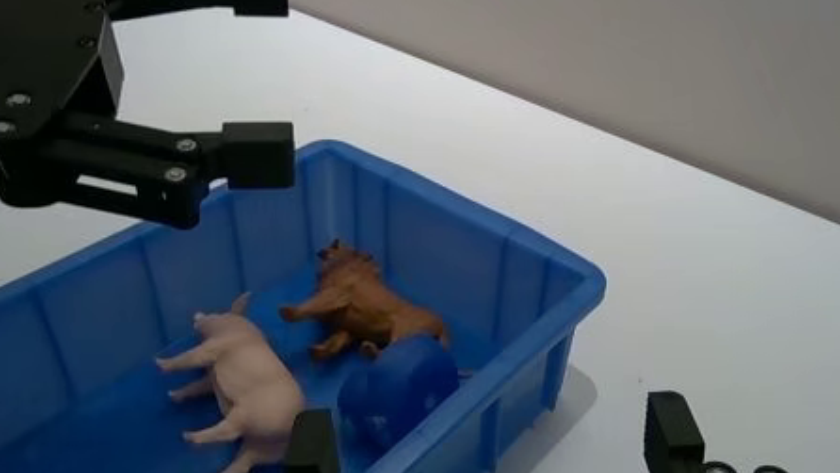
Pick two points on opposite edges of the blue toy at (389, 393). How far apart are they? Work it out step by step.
Actual size ~ 5.1 cm
Opposite edges: (351, 429), (442, 346)
Size in pixels = sqrt((442 - 351)**2 + (429 - 346)**2) = 123 px
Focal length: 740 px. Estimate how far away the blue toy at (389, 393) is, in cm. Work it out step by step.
Distance = focal length * actual size / size in pixels = 740 * 5.1 / 123 = 30.7 cm
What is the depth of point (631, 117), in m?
0.557
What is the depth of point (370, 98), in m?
0.586
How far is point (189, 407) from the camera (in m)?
0.329
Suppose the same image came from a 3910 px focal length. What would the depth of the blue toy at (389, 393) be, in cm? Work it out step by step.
Distance = focal length * actual size / size in pixels = 3910 * 5.1 / 123 = 162.1 cm
